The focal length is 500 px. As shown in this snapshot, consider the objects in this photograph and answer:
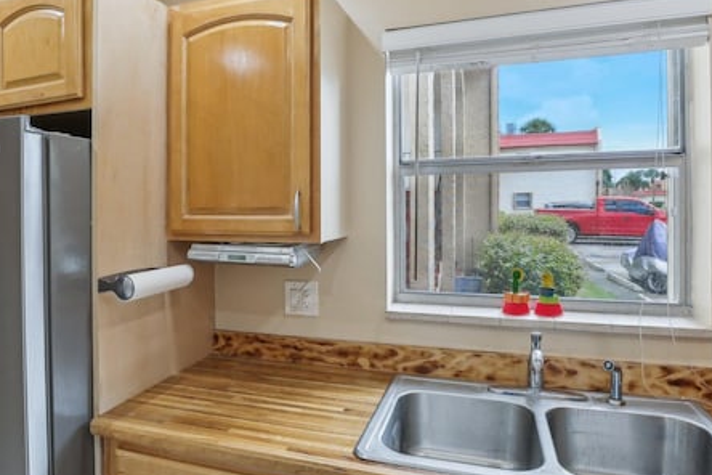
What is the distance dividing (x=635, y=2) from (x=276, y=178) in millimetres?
1164

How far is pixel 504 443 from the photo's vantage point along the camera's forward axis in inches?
60.6

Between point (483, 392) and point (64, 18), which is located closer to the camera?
point (64, 18)

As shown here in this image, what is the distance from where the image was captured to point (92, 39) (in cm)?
127

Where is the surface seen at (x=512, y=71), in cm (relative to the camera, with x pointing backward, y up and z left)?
(-173, 58, -53)

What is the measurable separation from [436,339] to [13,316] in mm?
1253

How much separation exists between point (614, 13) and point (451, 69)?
486 millimetres

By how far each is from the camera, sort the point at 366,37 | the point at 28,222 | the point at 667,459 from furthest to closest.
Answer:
the point at 366,37 > the point at 667,459 > the point at 28,222

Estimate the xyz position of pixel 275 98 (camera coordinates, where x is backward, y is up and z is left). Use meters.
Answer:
(-1.45, 0.42, 0.25)

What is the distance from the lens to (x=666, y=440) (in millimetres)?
1448

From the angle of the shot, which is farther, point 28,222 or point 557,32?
point 557,32

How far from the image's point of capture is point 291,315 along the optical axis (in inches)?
73.7

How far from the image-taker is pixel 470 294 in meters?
1.82

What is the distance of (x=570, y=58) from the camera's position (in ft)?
5.18

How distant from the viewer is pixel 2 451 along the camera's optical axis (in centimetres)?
118

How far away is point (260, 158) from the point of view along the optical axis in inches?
58.1

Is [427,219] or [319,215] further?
[427,219]

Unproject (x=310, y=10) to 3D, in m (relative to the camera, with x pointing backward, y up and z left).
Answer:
(-1.42, 0.68, 0.14)

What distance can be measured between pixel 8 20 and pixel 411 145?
4.52 feet

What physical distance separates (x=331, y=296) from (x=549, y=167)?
0.87 m

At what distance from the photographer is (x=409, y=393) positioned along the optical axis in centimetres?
157

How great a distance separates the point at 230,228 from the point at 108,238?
353mm

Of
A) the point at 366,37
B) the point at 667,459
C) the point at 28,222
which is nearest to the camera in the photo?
the point at 28,222
